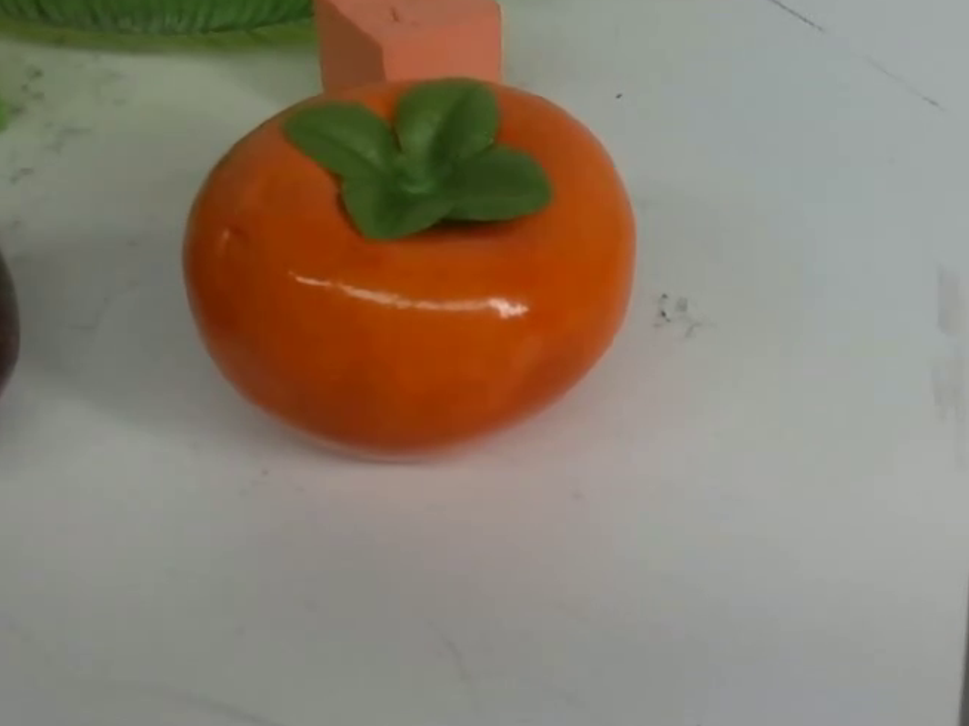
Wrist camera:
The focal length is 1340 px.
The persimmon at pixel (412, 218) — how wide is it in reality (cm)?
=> 8.6
